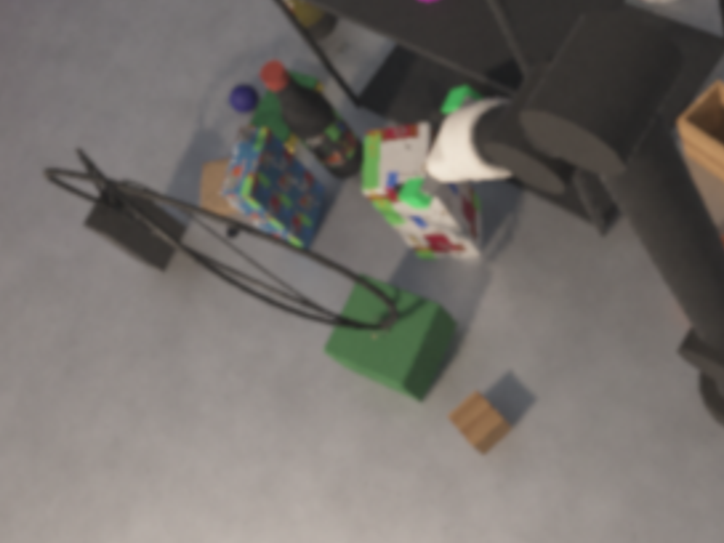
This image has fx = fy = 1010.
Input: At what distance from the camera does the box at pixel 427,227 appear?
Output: roughly 1.15 m
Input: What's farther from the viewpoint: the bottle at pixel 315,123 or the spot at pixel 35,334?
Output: the spot at pixel 35,334
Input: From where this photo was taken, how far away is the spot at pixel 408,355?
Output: roughly 1.13 m
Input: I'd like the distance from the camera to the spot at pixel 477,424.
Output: roughly 1.11 m
